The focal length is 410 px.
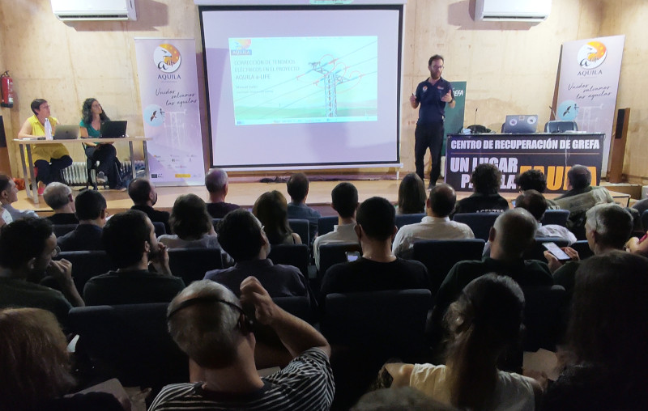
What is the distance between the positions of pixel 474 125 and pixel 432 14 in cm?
189

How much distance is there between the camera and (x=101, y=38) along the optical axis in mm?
6203

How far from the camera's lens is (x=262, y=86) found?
244 inches

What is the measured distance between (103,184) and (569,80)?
7.39m

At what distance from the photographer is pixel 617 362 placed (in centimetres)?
96

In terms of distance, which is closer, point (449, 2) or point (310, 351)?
point (310, 351)

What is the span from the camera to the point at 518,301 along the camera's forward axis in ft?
3.36

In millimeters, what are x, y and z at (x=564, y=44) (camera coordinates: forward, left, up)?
(6523, -3845, 2565)

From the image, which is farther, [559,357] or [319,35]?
[319,35]

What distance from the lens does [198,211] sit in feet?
7.91

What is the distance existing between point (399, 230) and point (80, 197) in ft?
6.29

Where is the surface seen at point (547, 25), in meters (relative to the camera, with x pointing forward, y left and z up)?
(6.57, -3.60, 2.89)

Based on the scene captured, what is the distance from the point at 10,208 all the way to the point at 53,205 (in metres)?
0.47

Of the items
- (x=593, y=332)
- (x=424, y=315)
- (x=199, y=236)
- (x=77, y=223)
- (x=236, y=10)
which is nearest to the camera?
(x=593, y=332)

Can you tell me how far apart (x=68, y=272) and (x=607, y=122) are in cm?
728

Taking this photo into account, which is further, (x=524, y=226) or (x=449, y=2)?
(x=449, y=2)

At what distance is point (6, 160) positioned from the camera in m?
6.29

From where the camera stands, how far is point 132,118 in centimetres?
644

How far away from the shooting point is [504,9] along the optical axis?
6.16 metres

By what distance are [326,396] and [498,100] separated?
6805 millimetres

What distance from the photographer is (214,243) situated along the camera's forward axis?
246 cm

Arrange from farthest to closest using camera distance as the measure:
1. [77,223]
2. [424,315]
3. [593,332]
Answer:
[77,223] → [424,315] → [593,332]

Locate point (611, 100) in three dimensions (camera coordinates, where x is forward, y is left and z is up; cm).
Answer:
(623, -439, 160)
